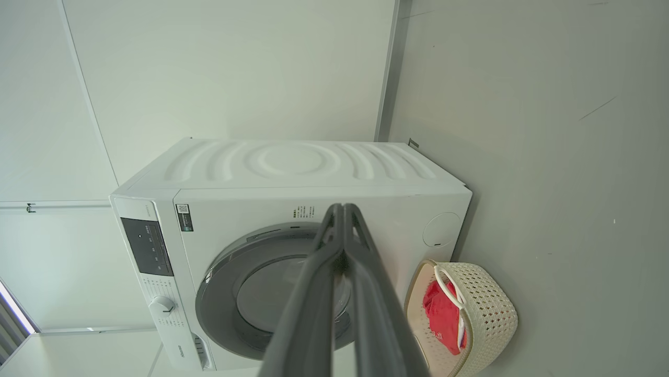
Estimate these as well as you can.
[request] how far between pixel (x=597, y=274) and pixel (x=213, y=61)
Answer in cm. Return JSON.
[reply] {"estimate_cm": 88.1}
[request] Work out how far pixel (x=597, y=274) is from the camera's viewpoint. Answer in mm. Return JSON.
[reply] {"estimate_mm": 265}
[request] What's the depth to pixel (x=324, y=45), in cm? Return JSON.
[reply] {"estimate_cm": 71.9}
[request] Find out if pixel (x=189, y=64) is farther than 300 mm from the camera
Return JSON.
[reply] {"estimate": true}
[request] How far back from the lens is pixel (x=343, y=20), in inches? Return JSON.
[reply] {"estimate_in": 27.9}
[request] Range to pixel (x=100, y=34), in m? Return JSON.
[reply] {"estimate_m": 0.643}
